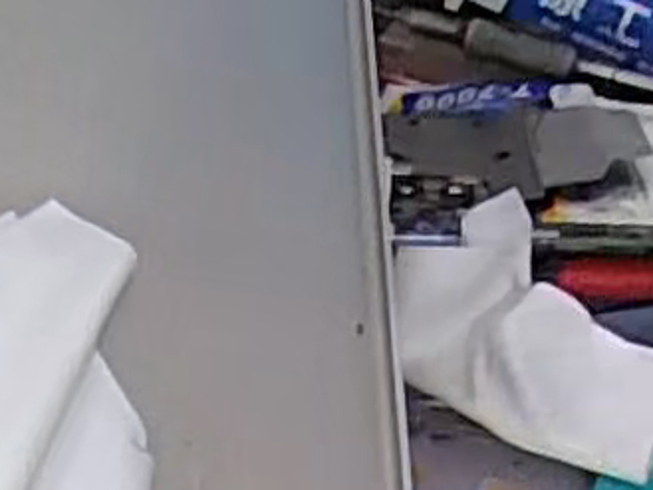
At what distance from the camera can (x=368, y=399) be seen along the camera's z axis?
0.246 meters

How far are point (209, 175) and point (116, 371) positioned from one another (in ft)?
0.205

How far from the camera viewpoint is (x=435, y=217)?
30.7 centimetres

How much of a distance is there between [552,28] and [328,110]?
12.2 centimetres

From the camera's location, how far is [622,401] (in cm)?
26.4

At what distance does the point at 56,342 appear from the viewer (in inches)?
9.16

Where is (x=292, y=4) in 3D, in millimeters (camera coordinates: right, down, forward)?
(-8, -56, 312)

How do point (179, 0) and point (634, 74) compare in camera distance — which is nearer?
point (179, 0)

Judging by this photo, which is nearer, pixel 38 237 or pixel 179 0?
pixel 38 237

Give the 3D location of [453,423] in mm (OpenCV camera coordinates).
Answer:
(26, 37, 268)

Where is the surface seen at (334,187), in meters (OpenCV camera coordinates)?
(0.002, -0.012, 0.287)

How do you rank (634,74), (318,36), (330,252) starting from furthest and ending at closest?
(634,74) > (318,36) > (330,252)

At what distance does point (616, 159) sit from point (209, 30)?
0.104 metres

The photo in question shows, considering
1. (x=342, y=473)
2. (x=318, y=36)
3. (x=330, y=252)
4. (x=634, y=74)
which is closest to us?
(x=342, y=473)

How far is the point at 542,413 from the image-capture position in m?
0.255

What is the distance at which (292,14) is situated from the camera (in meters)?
0.310

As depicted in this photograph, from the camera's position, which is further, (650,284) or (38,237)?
(650,284)

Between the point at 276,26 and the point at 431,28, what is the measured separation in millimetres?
117

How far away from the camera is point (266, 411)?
24.0 cm

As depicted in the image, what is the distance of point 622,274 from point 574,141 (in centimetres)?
4.1

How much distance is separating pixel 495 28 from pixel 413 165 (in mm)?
93

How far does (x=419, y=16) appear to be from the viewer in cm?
41.5

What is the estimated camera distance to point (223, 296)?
0.852 feet
